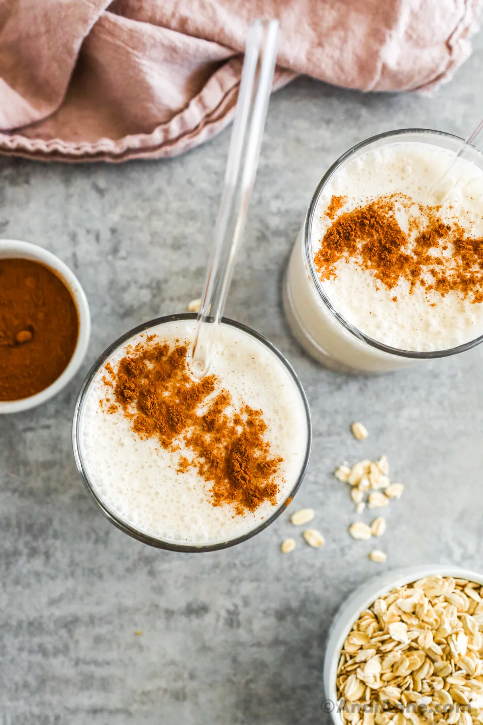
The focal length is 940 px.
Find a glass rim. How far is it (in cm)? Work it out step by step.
Position in the image: (124, 523)
Edge pixels: (182, 312), (182, 549)
Apparent span = 549 - 312 = 237 px
Physical span ≈ 8.4 cm
Distance from the camera = focal length * physical span / apparent span = 940 * 8.4 / 237 = 33.3 cm
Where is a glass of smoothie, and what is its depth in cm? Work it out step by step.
Position in the image: (192, 436)
Edge pixels: (75, 420), (309, 451)
Apparent span = sqrt((309 - 75)^2 + (451 - 420)^2) = 236 px
Physical span ≈ 8.4 cm
Distance from the camera = focal length * physical span / apparent span = 940 * 8.4 / 236 = 33.5 cm
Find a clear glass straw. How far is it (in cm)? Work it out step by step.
Position in the image: (235, 185)
Edge pixels: (201, 376), (267, 22)
Apparent span = sqrt((267 - 201)^2 + (376 - 22)^2) = 360 px
Physical span ≈ 10.5 cm
Distance from the camera = focal length * physical span / apparent span = 940 * 10.5 / 360 = 27.4 cm
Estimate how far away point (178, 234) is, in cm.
38.8
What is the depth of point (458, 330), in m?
0.341
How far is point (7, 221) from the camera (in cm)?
38.6
